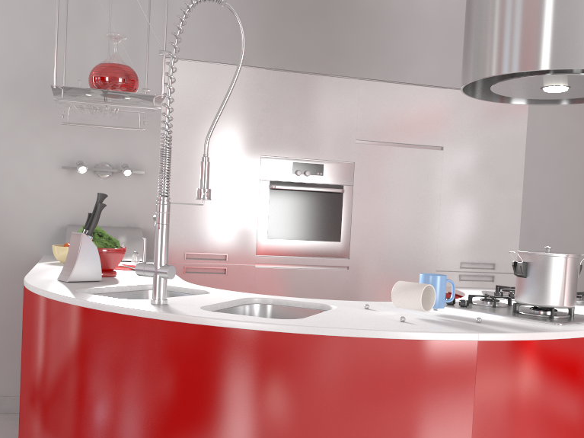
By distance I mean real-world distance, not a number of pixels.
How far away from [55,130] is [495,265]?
288cm

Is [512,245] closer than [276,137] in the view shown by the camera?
No

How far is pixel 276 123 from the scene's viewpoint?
4061mm

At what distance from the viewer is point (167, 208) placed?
1.94 m

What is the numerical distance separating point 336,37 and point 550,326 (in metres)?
2.67

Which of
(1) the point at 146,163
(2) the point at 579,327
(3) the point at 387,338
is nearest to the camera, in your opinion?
(3) the point at 387,338

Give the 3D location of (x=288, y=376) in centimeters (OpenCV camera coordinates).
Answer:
(-1, 40, 169)

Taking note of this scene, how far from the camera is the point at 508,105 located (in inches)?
178

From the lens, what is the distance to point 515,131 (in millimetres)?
4541

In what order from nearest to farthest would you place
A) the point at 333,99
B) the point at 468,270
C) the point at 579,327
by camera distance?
1. the point at 579,327
2. the point at 333,99
3. the point at 468,270

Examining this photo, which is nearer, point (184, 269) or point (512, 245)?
point (184, 269)

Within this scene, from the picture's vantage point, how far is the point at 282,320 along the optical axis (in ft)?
5.79

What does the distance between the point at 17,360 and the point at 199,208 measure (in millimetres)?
1326

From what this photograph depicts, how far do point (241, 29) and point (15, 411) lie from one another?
105 inches

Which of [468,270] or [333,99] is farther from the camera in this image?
[468,270]

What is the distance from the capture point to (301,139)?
411cm

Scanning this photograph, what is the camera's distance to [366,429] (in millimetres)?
1688

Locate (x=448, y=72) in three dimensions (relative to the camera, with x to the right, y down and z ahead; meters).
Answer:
(0.99, -0.93, 4.39)

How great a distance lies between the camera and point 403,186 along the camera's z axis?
4.31 m

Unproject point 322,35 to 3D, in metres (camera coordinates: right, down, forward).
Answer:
(0.18, -1.11, 4.14)

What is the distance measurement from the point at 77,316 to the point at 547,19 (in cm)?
170

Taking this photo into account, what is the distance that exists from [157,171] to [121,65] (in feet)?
3.62

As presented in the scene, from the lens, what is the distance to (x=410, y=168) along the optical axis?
14.2ft
